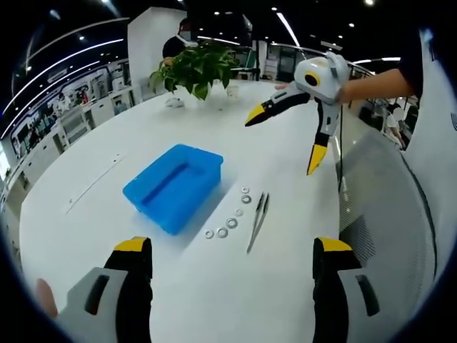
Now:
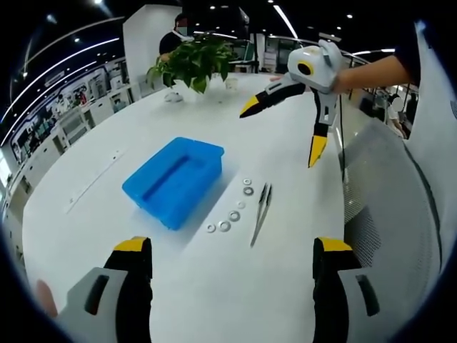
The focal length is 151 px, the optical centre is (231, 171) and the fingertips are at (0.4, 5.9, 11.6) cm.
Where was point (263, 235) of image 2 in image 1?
[260, 241]
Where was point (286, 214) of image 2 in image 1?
[283, 221]
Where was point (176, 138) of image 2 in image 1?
[177, 145]
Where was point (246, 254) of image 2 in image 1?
[243, 259]
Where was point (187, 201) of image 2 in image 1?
[186, 207]
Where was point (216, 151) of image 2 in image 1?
[215, 159]
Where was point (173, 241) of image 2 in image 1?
[172, 246]
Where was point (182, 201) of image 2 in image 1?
[182, 207]
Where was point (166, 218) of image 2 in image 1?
[166, 223]
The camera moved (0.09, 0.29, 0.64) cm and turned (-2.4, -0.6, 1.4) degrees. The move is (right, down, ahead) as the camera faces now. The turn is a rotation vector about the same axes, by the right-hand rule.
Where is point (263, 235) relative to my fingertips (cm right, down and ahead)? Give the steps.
Match in image 1: (260, 241)
Lens distortion: small
Corrected for the turn = (260, 241) rotated by (2.4, 0.6, -1.4) degrees = (263, 233)
Disparity in y = 233 - 235 = -2 px, too small to triangulate
Depth ≈ 20.4 cm
Right of the camera ≈ 4.8 cm
Down from the camera ≈ 9.4 cm
From the fingertips = (right, down, depth) - fingertips = (4.8, 9.4, 20.4) - (0.4, 5.9, 11.6) = (4.4, 3.5, 8.8) cm
Between the fingers? no
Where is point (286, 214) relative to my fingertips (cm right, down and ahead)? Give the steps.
Match in image 1: (283, 221)
Lens distortion: small
Corrected for the turn = (283, 221) rotated by (2.4, 0.6, -1.4) degrees = (285, 213)
Disparity in x = 285 - 286 = -1 px, too small to triangulate
Depth ≈ 22.9 cm
Right of the camera ≈ 9.2 cm
Down from the camera ≈ 7.0 cm
From the fingertips = (right, down, depth) - fingertips = (9.2, 7.0, 22.9) - (0.4, 5.9, 11.6) = (8.8, 1.1, 11.3) cm
Between the fingers? no
